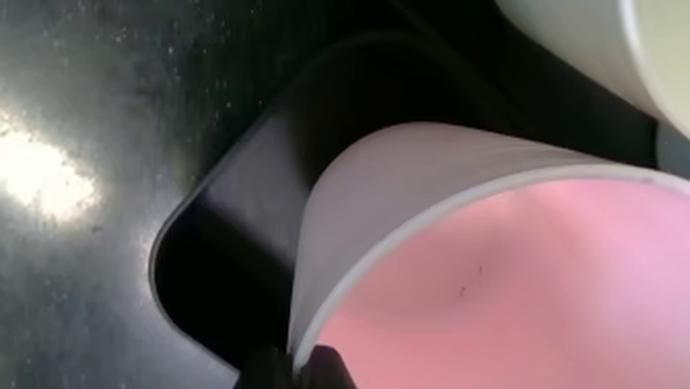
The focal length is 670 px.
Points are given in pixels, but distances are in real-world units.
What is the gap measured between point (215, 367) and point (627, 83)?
146 mm

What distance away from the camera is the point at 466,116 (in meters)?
0.193

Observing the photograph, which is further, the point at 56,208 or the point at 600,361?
the point at 56,208

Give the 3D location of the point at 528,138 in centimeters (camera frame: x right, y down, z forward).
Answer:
(5.3, -1.6, 20.3)

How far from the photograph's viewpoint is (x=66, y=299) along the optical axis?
190 mm

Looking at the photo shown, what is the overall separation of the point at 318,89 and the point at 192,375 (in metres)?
0.098

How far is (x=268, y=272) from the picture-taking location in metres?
0.196

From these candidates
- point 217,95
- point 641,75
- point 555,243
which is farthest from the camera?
point 217,95

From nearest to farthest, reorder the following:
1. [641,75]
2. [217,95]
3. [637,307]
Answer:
[641,75] < [637,307] < [217,95]

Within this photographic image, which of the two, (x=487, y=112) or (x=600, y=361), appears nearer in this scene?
(x=600, y=361)

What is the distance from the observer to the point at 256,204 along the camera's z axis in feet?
0.621

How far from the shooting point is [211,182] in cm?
18.5

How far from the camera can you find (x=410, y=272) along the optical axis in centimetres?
18.0

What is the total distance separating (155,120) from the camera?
180 mm

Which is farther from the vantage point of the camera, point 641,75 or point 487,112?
point 487,112

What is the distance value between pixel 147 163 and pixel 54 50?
0.129ft

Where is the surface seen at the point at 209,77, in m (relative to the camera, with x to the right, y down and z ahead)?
(-0.037, -0.032, 0.179)

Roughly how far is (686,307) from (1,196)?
16.5 cm

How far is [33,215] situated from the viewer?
0.180 m

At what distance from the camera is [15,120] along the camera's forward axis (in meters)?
0.171

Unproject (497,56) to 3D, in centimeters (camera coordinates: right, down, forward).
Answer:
(4.2, -3.9, 19.3)

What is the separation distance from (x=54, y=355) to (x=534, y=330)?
137 millimetres

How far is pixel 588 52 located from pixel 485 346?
0.243 ft
